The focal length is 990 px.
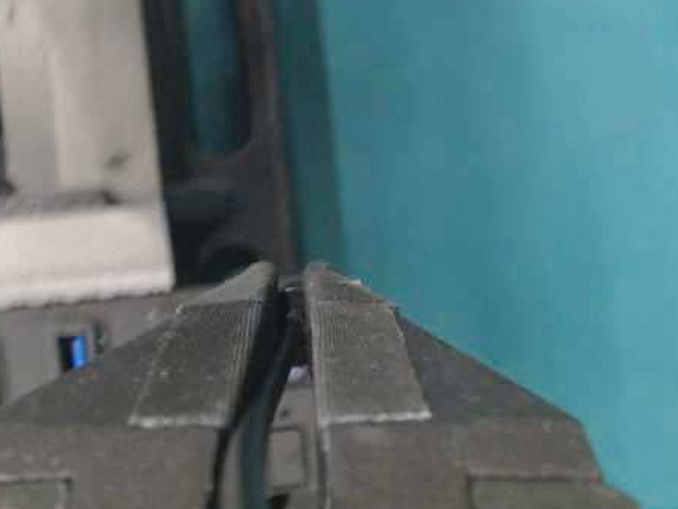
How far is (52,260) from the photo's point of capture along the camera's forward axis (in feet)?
0.649

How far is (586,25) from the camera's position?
273mm

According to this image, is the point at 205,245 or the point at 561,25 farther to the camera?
the point at 561,25

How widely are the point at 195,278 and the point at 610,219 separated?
0.114 meters

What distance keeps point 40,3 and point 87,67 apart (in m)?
0.018

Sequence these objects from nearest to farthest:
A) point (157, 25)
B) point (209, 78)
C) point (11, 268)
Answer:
point (11, 268) → point (157, 25) → point (209, 78)

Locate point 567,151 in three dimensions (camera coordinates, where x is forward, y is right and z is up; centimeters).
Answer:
(27.1, 6.2, 2.8)

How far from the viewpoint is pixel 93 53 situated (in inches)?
8.83

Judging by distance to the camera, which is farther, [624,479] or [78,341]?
[624,479]

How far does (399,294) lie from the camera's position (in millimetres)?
263

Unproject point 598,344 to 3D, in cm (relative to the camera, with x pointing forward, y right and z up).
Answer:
(27.1, 7.1, -2.5)

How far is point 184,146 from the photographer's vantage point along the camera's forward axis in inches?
9.66

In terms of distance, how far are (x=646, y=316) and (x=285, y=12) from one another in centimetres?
12.8

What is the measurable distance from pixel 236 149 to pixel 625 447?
5.23 inches

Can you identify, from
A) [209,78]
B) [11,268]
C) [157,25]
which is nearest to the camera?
[11,268]

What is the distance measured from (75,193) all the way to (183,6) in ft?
0.248

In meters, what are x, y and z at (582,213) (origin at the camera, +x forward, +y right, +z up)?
(0.272, 0.067, 0.011)

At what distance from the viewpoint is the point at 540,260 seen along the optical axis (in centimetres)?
26.9

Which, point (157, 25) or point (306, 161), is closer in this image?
point (157, 25)

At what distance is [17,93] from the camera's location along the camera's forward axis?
0.726 feet

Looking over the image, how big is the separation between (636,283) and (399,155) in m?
0.075

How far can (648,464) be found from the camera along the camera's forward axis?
272 mm

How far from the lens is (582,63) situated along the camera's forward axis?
273 mm
